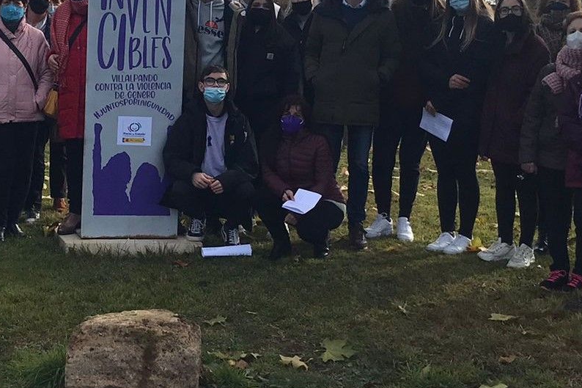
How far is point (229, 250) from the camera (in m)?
7.023
